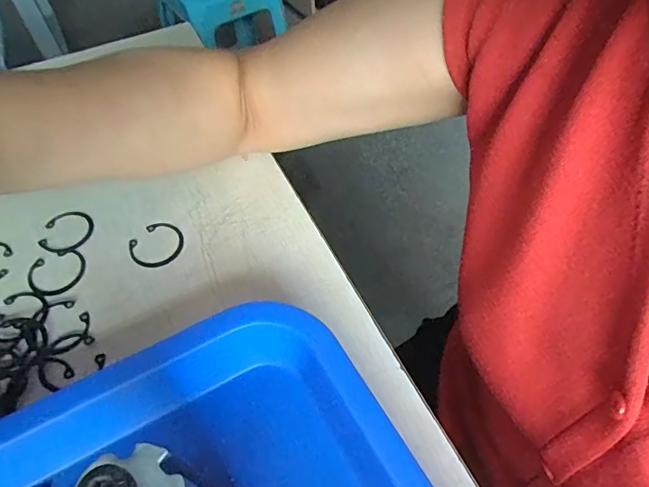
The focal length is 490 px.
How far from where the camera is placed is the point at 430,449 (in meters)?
0.256

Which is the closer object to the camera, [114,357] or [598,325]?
[598,325]

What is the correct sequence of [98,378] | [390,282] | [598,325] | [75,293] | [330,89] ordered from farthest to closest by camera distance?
[390,282]
[75,293]
[330,89]
[98,378]
[598,325]

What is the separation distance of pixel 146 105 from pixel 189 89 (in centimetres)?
3.6

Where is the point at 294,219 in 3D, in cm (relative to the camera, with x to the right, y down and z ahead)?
(-2.1, -1.7, 34.5)

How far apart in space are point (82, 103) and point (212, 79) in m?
0.098

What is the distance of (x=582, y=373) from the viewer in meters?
0.212

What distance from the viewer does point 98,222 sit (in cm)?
34.2

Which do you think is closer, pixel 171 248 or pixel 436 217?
pixel 171 248

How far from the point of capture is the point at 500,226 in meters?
0.243

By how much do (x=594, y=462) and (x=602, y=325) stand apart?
0.198 ft

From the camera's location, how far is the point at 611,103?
18.0 centimetres

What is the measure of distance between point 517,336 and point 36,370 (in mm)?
265

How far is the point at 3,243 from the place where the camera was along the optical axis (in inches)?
13.14

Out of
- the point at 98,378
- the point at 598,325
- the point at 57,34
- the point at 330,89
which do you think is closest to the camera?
the point at 598,325

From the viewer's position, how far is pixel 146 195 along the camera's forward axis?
0.349m

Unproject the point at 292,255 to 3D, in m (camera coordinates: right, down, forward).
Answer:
(-0.022, 0.008, 0.328)

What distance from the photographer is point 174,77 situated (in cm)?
27.9

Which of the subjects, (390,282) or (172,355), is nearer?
(172,355)

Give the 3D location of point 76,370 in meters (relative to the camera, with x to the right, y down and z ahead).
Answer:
(-0.145, 0.074, 0.283)

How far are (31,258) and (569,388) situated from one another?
0.331 metres

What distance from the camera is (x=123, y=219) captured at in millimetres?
343

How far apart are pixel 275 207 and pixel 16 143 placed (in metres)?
0.181
